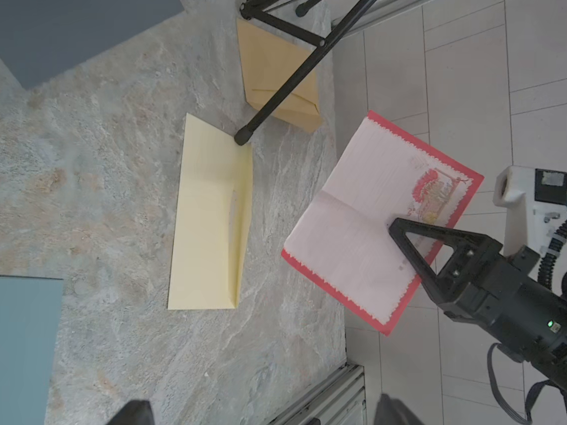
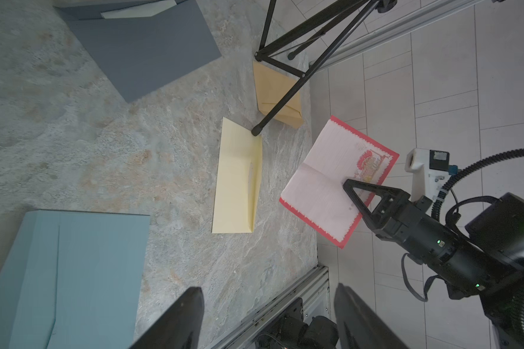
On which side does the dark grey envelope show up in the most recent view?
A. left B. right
A
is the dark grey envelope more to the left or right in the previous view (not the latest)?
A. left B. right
A
